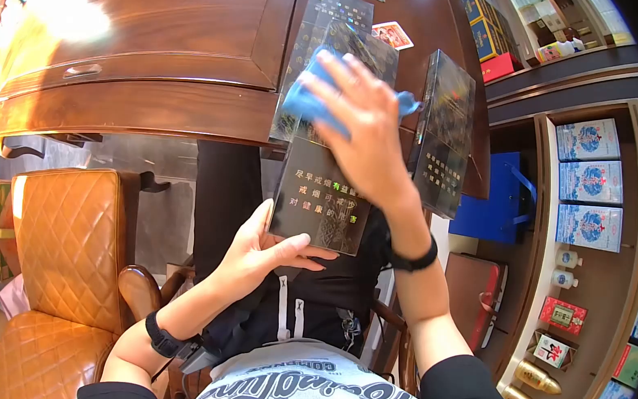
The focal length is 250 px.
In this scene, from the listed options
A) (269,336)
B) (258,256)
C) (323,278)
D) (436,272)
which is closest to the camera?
(258,256)

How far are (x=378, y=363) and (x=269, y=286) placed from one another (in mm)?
1044

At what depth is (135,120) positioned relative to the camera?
0.786 feet

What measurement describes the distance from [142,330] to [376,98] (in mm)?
380

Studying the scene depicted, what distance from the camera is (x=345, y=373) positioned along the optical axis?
24.3cm

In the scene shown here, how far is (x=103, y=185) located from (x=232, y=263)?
45.7cm

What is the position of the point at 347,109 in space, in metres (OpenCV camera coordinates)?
(0.028, -0.085, 0.224)

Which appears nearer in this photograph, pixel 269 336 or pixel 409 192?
pixel 409 192

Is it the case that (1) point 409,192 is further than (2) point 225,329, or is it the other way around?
(2) point 225,329

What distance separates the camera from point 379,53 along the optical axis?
11.12 inches

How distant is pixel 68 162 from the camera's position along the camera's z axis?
0.68 metres

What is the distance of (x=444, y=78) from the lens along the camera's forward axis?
1.146 ft

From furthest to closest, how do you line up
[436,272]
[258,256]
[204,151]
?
[204,151], [436,272], [258,256]

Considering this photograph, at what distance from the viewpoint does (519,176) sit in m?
0.67

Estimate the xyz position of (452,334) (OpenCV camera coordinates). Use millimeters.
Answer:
(174, 164, 249)

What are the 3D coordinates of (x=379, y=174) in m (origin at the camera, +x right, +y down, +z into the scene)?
(0.058, -0.024, 0.235)

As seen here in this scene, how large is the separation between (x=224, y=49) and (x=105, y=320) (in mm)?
682

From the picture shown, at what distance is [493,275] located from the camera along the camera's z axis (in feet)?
2.58

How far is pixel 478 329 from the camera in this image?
762 mm

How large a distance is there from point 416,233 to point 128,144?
1107 millimetres

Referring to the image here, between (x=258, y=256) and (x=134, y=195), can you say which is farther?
(x=134, y=195)

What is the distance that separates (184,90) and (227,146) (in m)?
0.15

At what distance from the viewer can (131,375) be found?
0.18 m
